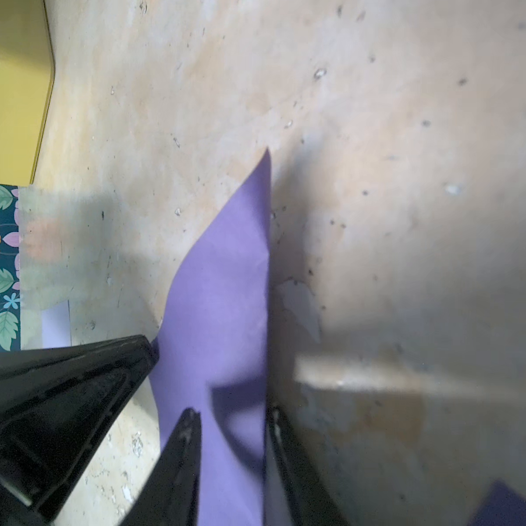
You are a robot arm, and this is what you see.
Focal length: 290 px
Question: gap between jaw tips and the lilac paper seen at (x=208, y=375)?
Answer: 2.0 centimeters.

